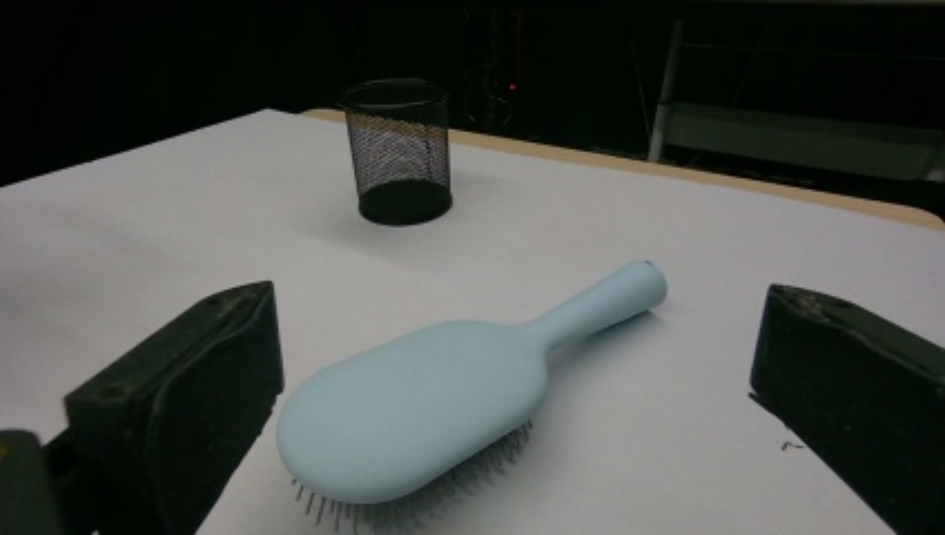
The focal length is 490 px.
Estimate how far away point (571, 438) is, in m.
0.223
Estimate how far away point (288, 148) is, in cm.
56.4
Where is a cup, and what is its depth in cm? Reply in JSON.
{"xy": [395, 108], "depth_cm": 34.7}
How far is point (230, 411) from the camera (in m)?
0.072
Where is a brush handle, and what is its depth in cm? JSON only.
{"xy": [627, 293], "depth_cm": 27.0}
